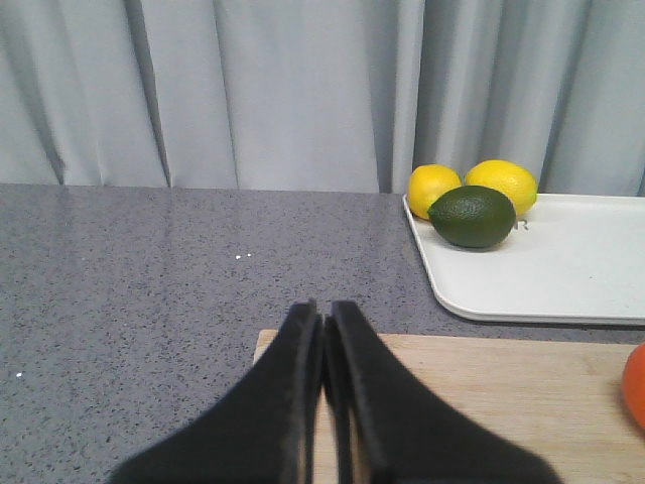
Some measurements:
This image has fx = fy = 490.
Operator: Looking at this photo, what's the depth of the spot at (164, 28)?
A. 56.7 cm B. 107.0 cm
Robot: A
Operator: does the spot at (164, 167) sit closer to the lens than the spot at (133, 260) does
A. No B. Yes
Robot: A
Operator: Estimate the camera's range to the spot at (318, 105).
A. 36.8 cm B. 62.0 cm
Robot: B
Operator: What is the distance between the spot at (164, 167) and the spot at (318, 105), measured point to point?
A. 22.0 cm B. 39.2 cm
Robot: A
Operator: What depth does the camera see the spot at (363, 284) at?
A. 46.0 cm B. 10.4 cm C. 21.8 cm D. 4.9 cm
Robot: A
